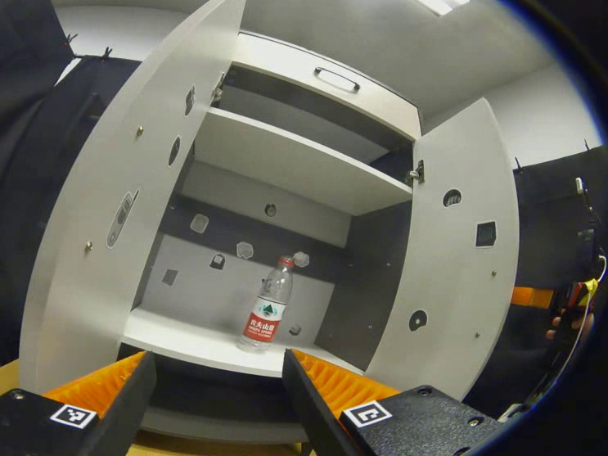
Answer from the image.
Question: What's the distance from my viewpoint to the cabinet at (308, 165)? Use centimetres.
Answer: 54 cm

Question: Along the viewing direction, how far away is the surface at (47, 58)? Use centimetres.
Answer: 38 cm

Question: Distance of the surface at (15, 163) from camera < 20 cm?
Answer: No

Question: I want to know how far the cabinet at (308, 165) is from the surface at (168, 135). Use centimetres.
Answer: 36 cm

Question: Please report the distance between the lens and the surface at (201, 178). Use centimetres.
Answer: 61 cm

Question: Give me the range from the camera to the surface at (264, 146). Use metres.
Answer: 0.49 m

